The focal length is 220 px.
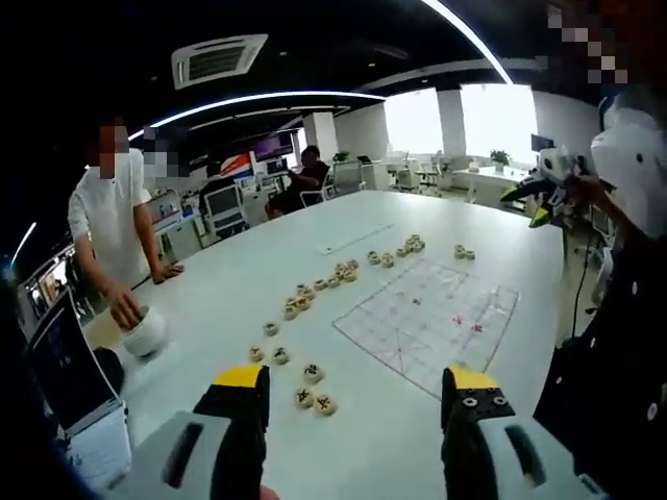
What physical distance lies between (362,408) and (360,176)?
313.7 centimetres

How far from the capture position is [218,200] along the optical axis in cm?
218.1

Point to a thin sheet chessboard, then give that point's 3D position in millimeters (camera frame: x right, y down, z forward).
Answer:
(429,319), at (133, 81, 342)

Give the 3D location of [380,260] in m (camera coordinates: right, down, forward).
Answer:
(0.076, -0.023, 0.532)

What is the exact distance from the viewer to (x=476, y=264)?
45.6 cm

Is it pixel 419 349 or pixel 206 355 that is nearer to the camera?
pixel 419 349

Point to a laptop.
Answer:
(64, 379)

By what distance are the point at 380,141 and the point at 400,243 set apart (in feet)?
18.684

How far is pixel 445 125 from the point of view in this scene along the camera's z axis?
3710 millimetres

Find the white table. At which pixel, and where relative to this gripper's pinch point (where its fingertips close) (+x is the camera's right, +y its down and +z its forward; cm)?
(260, 281), offset (-22.8, -2.1, 40.8)

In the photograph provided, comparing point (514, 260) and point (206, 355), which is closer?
point (206, 355)

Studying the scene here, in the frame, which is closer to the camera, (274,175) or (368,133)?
(274,175)

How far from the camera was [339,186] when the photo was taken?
3060 mm

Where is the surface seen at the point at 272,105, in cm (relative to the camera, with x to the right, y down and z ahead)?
(-181.2, -387.2, 385.0)

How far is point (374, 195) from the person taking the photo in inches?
47.19

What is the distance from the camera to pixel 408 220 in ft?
2.486

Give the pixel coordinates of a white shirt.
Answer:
[105, 224]

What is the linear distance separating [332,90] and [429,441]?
5.199 metres

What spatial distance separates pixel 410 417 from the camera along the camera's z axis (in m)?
0.208

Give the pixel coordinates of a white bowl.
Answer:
(145,335)

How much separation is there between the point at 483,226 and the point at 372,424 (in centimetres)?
68.7

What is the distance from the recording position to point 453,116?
11.299 ft
